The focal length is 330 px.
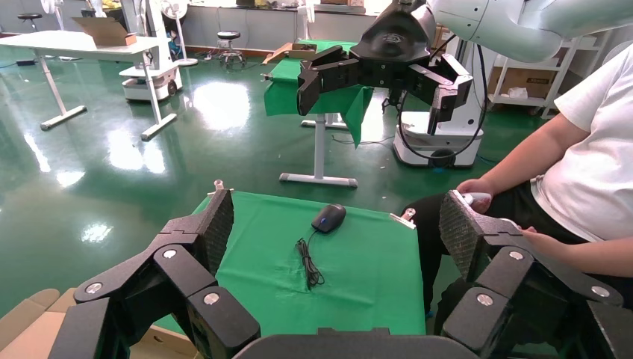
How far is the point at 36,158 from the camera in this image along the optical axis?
2.387 meters

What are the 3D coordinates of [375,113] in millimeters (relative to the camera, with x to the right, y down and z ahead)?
(585, -701, 3250)

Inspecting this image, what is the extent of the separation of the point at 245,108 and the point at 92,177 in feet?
5.034

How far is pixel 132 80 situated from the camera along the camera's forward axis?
3.454 m

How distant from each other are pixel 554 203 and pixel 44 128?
11.698ft

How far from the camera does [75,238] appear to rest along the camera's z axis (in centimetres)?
176.9

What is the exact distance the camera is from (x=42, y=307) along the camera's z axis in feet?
1.973

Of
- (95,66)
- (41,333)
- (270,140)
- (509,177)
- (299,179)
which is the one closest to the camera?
(41,333)

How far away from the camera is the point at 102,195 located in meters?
2.078

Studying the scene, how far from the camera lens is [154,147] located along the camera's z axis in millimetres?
2605

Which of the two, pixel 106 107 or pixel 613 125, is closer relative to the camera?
pixel 613 125

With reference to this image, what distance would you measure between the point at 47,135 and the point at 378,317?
10.559 ft

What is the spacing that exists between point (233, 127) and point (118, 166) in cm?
98.2

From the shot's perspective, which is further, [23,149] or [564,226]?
[23,149]

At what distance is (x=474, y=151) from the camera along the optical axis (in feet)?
7.672

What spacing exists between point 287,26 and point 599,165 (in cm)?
480.1

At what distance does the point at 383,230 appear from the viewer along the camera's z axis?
31.81 inches

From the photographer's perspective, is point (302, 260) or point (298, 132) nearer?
point (302, 260)

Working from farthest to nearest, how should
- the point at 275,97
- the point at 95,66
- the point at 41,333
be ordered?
1. the point at 95,66
2. the point at 275,97
3. the point at 41,333

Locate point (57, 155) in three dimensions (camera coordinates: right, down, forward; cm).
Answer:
(-197.4, -21.4, 243.9)

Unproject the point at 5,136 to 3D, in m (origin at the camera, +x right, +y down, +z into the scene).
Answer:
(-2.550, -0.384, 2.636)

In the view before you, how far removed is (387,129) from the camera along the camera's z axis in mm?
2937

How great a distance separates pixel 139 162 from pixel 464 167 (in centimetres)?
244.1
